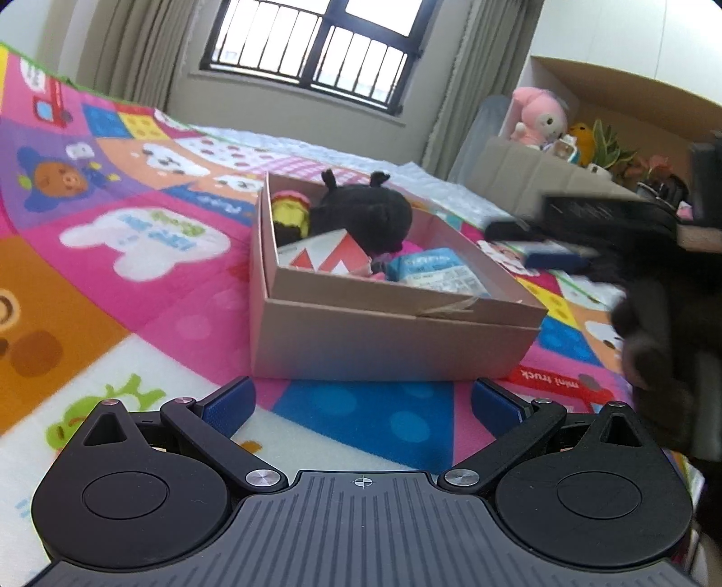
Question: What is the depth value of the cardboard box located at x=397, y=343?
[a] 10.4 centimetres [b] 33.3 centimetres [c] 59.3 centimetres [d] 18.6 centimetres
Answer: [d]

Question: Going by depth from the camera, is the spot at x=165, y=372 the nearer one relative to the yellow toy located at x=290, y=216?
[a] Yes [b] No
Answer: [a]

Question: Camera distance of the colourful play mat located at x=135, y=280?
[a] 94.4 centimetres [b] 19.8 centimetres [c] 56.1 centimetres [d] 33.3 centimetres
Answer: [b]

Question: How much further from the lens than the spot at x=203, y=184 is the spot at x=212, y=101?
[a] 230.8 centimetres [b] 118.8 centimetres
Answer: [b]

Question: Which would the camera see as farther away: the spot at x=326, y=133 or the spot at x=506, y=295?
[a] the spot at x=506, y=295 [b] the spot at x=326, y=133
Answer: [b]

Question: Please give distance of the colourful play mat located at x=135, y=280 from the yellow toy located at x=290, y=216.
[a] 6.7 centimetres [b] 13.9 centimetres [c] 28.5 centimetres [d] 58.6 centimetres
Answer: [b]

